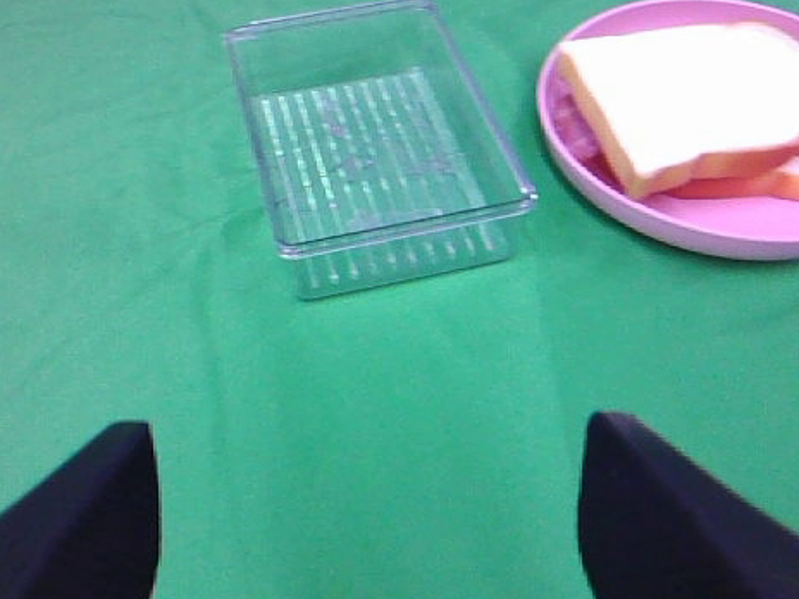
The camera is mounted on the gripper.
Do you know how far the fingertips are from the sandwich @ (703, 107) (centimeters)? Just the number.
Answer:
40.2
